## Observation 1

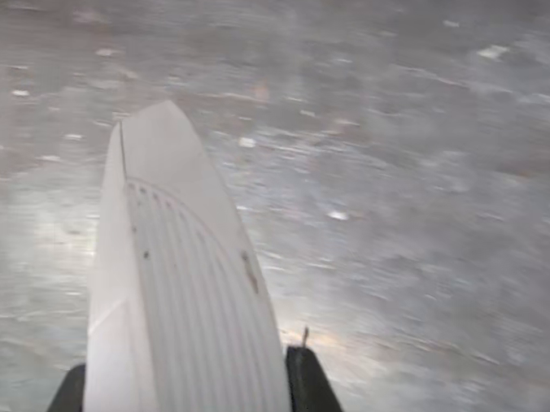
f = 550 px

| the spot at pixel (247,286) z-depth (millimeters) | 85 |
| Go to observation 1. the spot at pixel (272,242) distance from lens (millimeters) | 281 |
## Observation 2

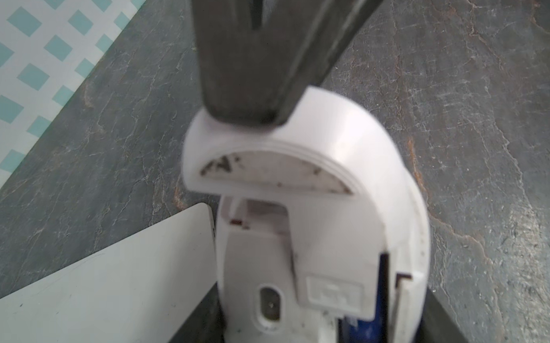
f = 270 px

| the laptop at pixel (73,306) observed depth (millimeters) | 310 |
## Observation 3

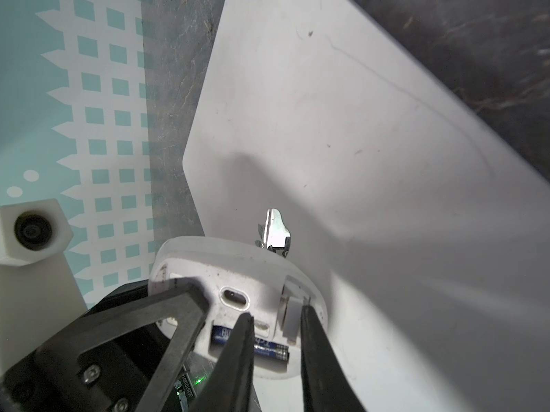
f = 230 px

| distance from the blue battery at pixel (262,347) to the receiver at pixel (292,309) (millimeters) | 28 |
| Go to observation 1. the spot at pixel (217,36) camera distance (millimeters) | 262 |
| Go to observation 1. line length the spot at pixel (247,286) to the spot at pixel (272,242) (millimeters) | 195 |
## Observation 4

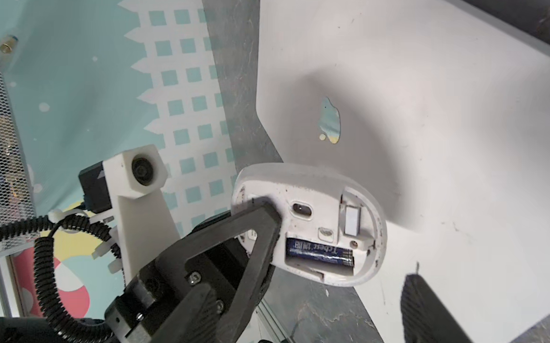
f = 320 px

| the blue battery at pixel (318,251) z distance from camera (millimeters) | 186 |
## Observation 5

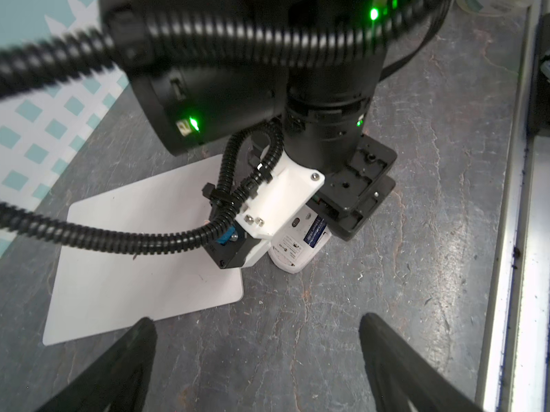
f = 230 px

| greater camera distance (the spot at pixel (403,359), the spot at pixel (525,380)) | spot at pixel (525,380) |
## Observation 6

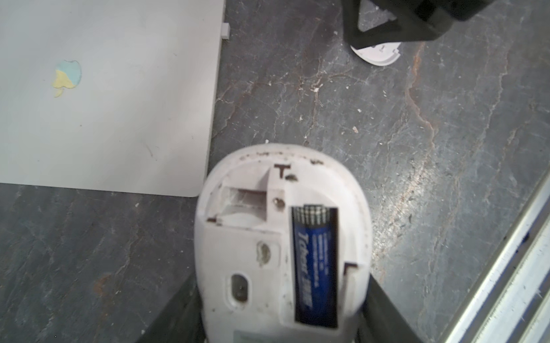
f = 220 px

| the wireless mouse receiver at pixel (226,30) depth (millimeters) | 224 |
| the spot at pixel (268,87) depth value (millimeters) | 224 |
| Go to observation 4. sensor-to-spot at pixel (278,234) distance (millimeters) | 194 |
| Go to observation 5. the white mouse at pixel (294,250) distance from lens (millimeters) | 289 |
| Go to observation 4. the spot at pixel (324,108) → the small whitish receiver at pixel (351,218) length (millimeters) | 101 |
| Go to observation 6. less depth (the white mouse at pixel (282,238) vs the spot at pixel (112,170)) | white mouse at pixel (282,238) |
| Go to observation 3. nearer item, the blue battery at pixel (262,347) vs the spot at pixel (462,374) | spot at pixel (462,374) |
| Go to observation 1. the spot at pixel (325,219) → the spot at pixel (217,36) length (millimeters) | 98 |
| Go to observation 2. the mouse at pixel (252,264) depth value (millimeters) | 76 |
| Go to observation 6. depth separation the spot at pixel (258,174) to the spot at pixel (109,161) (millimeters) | 145 |
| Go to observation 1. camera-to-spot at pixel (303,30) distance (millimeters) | 256 |
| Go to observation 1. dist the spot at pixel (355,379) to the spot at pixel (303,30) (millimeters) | 157 |
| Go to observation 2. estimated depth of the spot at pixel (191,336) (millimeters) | 79 |
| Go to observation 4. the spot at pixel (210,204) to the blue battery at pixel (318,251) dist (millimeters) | 566 |
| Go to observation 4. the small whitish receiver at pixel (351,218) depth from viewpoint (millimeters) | 167 |
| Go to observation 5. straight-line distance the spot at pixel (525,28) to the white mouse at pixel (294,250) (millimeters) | 450 |
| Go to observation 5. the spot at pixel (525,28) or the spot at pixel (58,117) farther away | spot at pixel (58,117) |
